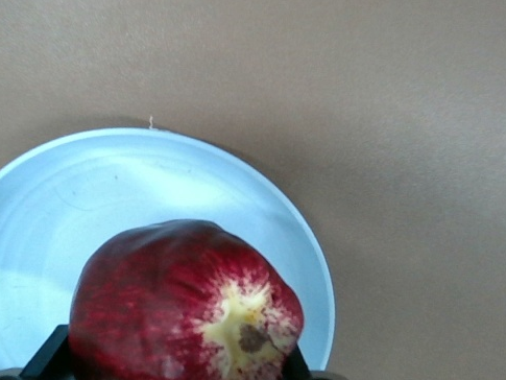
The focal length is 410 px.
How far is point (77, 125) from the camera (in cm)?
20.3
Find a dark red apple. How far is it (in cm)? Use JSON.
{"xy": [187, 324], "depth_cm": 11.4}
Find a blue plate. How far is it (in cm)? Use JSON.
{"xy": [26, 234], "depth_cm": 21.1}
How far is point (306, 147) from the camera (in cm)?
20.4
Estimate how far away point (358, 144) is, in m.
0.20
